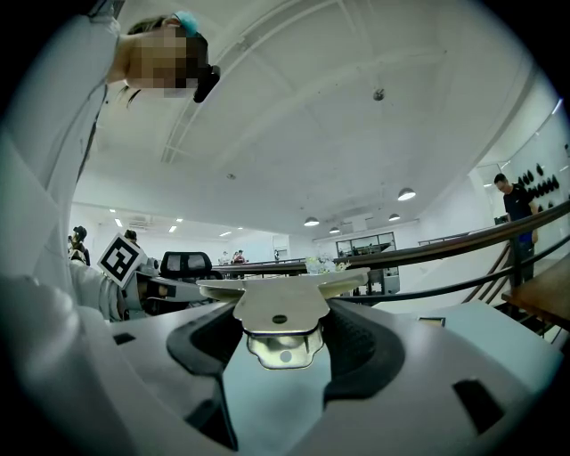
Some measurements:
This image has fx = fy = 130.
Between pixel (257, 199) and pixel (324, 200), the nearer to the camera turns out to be pixel (257, 199).
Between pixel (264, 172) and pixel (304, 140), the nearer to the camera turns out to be pixel (304, 140).
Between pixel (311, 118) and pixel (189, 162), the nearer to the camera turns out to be pixel (311, 118).
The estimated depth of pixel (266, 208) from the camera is 4.36 metres.
